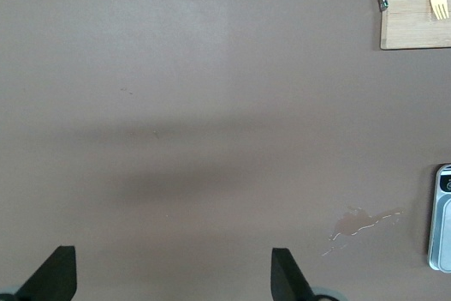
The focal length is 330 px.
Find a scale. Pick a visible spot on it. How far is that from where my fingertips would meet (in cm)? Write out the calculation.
Where the fingertips would meet: at (175, 255), depth ≈ 16.4 cm
Scale: at (447, 254), depth ≈ 59.0 cm
Forward = object depth - fingertip depth = 59.0 - 16.4 = 42.6 cm
Right of the fingertips ≈ 46.1 cm
Down from the fingertips ≈ 16.1 cm
Total distance = sqrt(forward^2 + right^2 + down^2) = sqrt(42.6^2 + 46.1^2 + 16.1^2) = 64.8 cm
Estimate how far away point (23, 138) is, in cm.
52.5
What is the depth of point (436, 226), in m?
0.59
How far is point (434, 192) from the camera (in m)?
0.60
